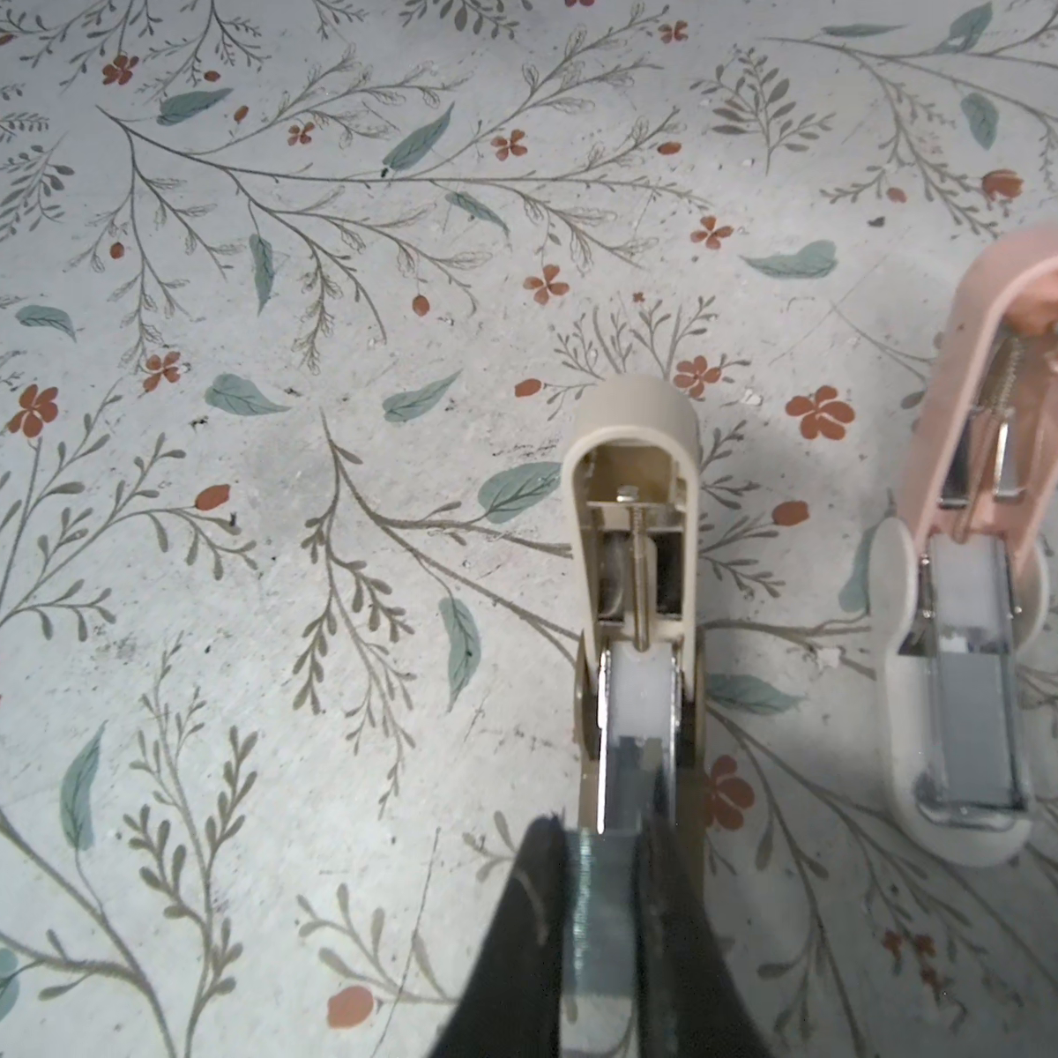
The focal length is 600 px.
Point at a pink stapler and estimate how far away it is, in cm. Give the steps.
Pixel: (1048, 295)
Edge pixels: (918, 842), (1046, 225)
Size in pixels = √((1046 - 918)² + (842 - 225)²) = 630 px
Physical size ≈ 11.0 cm
Depth = focal length × physical size / size in pixels = 600 × 11.0 / 630 = 10.5 cm
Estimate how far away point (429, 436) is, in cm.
17.8
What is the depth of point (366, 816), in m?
0.144
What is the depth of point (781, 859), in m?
0.130
